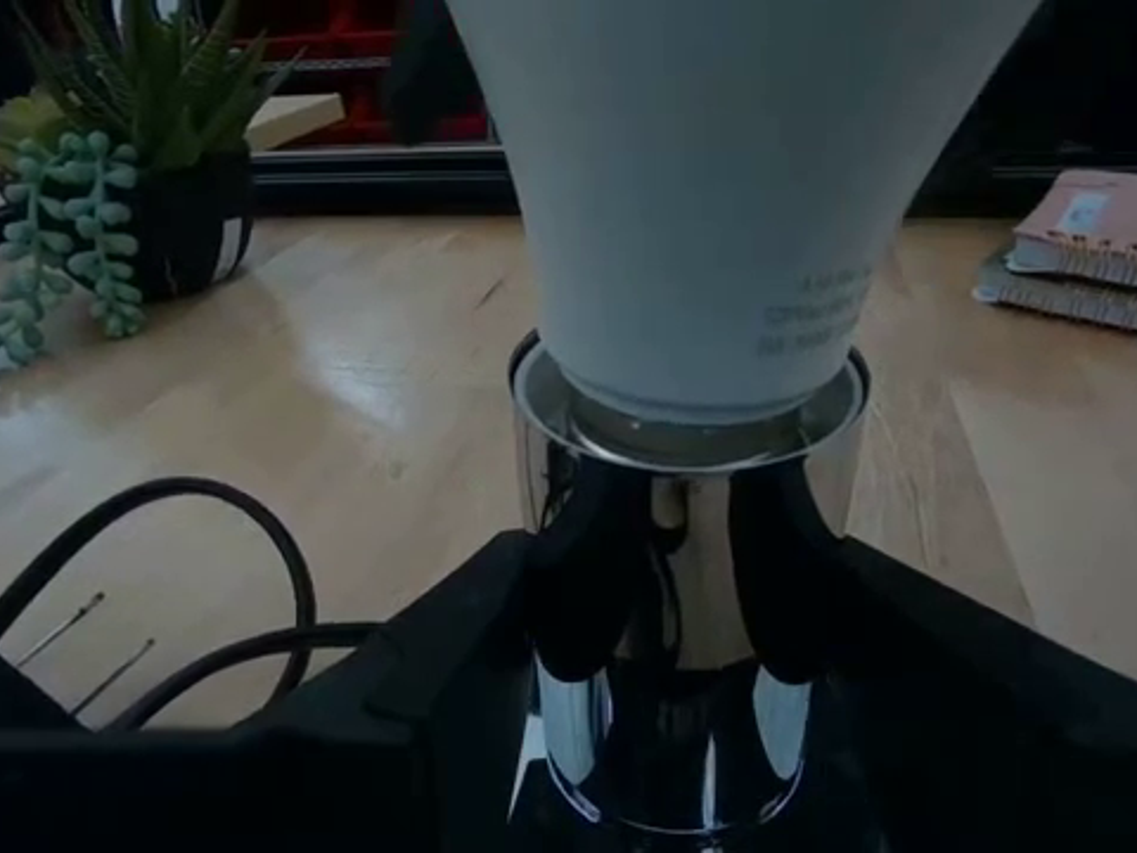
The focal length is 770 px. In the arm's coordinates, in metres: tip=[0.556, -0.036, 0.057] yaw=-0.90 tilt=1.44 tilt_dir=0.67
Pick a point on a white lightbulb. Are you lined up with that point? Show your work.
White lightbulb: pixel (728, 129)
Spot straight below the gripper: (672, 776)
Error right in the picture ≈ 0.001 m
Error up in the picture ≈ -0.025 m (as if seen from straight overhead; perspective puts the point's pixel above the landing spot)
Picture right, in the arm's axes = (cos(yaw), sin(yaw)) = (cos(-0.90), sin(-0.90)) = (0.622, -0.783)
Picture up, in the arm's axes = (-sin(yaw), cos(yaw)) = (0.783, 0.622)
Move = error right × picture right + error up × picture up = 0.001 × (0.622, -0.783) + (-0.025) × (0.783, 0.622) = (-0.019, -0.016) m
New position = tip + move = (0.556, -0.036) + (-0.019, -0.016) = (0.537, -0.052) m
Length of the move = √((-0.019)² + (-0.016)²) = 0.025 m
Lined up (within 0.02 m)? 0.025 ≥ 0.02, so no
